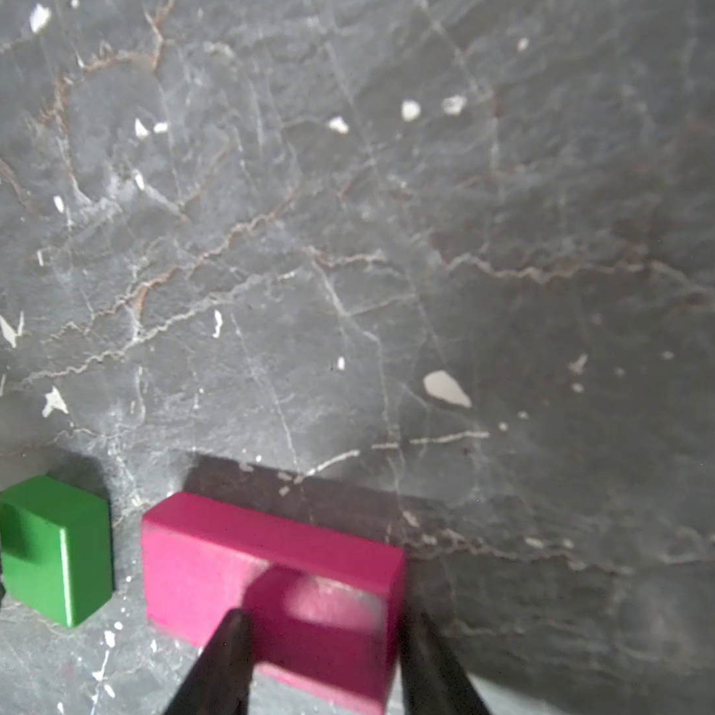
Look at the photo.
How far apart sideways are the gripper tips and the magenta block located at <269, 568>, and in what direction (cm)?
left: 1.4
